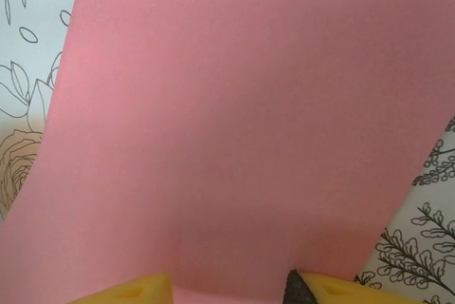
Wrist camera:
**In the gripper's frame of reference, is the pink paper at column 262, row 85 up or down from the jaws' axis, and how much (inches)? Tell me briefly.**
The gripper should go 1.9 inches up.

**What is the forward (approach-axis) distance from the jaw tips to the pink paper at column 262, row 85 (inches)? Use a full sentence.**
Ignoring sideways offset, the pink paper at column 262, row 85 is ahead of the fingertips along the approach axis by 0.6 inches.

